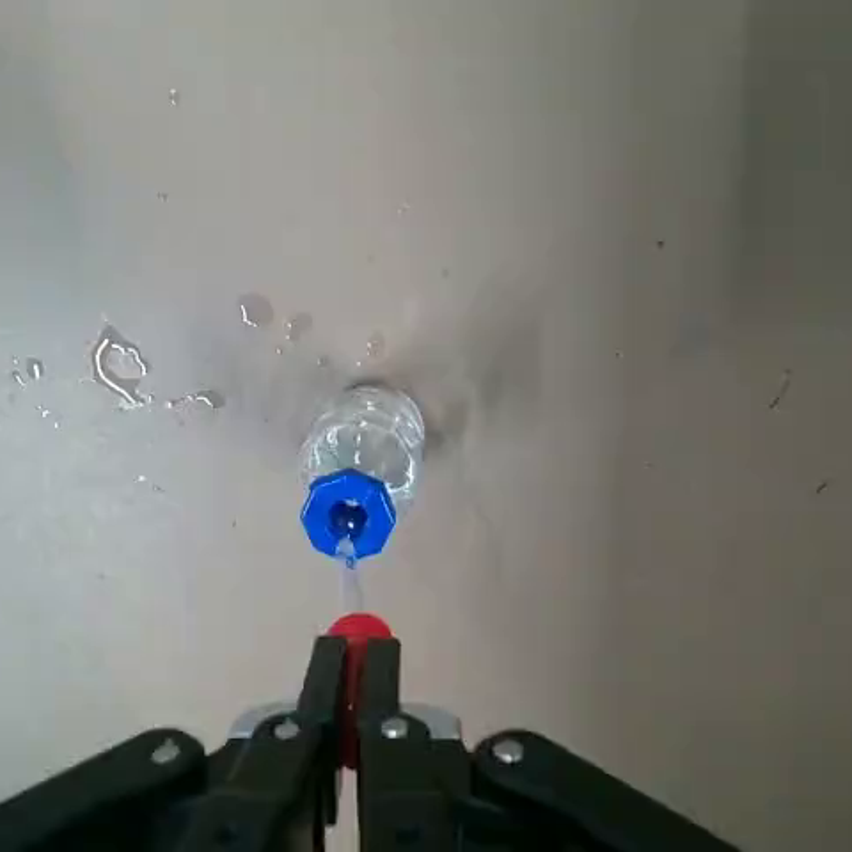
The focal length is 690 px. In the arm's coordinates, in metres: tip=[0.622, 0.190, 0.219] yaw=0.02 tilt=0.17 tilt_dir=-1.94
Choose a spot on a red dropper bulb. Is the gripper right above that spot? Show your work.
Red dropper bulb: at (355, 629)
Where the gripper would land: (399, 471)
Gap right in the image ~ -0.001 m
Gap up in the image ~ 0.009 m (measured in the arm's xy plane; from this camera angle, the point appears below the landing spot)
Image right, in the arm's axes = (cos(yaw), sin(yaw)) = (cos(0.02), sin(0.02)) = (1.000, 0.020)
Image up, in the arm's axes = (-sin(yaw), cos(yaw)) = (-0.020, 1.000)
Move = gap right * image right + gap up * image up = -0.001 * (1.000, 0.020) + 0.009 * (-0.020, 1.000) = (-0.001, 0.009) m
Target = tip + move = (0.622, 0.190) + (-0.001, 0.009) = (0.621, 0.199) m
Distance to move = sqrt((-0.001)**2 + 0.009**2) = 0.009 m
Lined up (within 0.02 m)? 0.009 < 0.02, so yes
